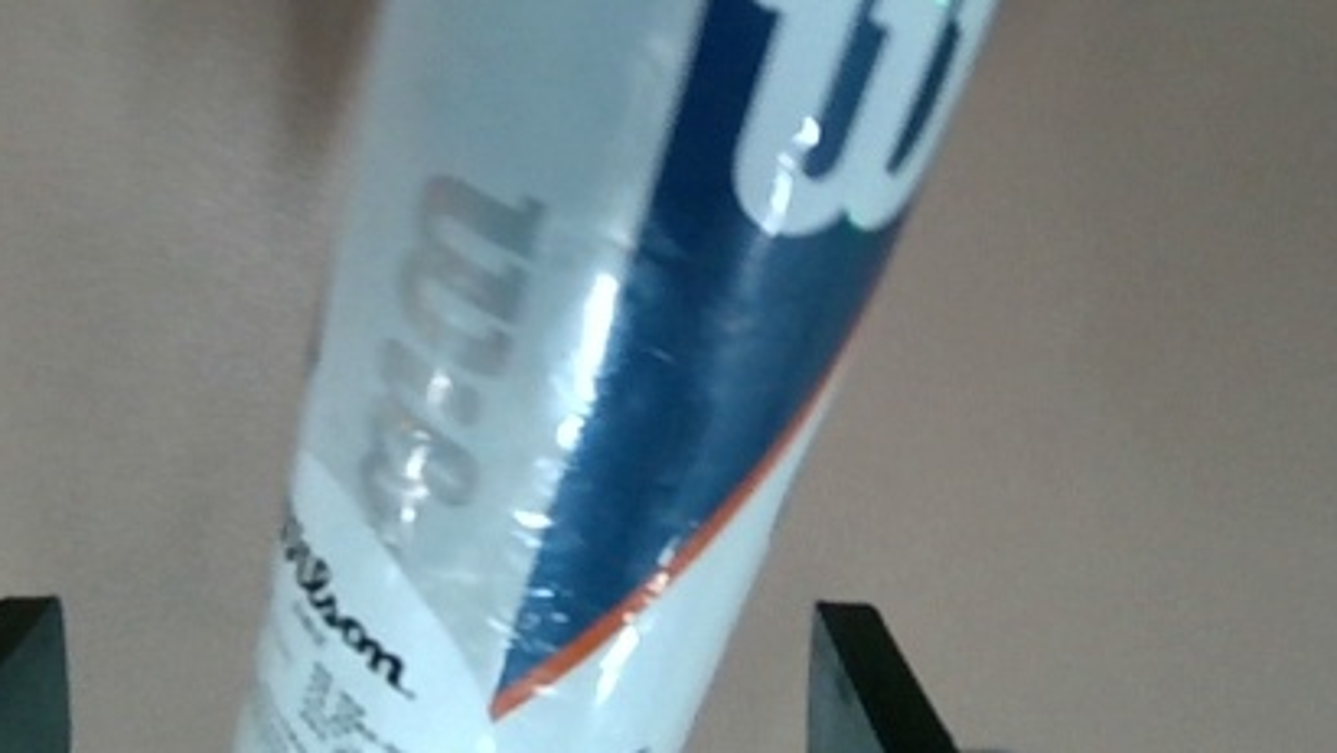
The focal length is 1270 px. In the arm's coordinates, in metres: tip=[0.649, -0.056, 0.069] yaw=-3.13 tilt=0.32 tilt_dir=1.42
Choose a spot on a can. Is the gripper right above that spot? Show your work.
Can: pixel (604, 278)
Spot straight below the gripper: (440, 648)
Offset right in the image: about 0.022 m
Offset up in the image: about 0.058 m
Image right, in the arm's axes = (cos(yaw), sin(yaw)) = (cos(-3.13), sin(-3.13)) = (-1.000, -0.012)
Image up, in the arm's axes = (-sin(yaw), cos(yaw)) = (0.012, -1.000)
Move = offset right * image right + offset up * image up = 0.022 * (-1.000, -0.012) + 0.058 * (0.012, -1.000) = (-0.021, -0.058) m
New position = tip + move = (0.649, -0.056) + (-0.021, -0.058) = (0.628, -0.114) m
Length of the move = sqrt((-0.021)^2 + (-0.058)^2) = 0.062 m
Lined up (within 0.02 m)? 0.062 >= 0.02, so no
